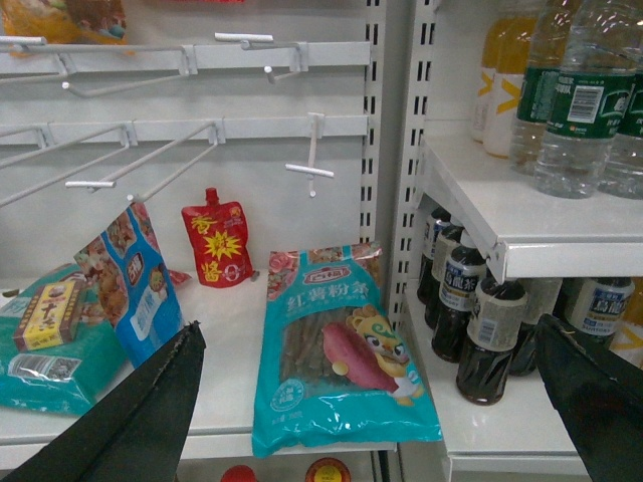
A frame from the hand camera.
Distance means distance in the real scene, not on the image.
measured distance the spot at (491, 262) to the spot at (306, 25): 42.1 cm
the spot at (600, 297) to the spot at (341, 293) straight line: 33.5 cm
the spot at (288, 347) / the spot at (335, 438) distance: 14.1 cm
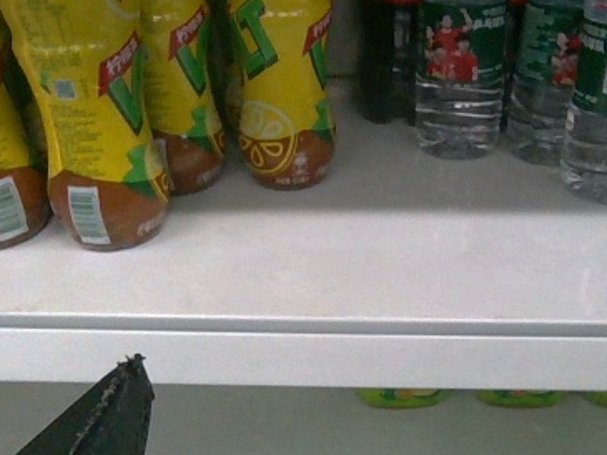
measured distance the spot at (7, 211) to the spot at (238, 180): 15.1 cm
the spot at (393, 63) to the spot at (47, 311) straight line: 31.6 cm
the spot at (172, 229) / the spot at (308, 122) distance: 11.1 cm
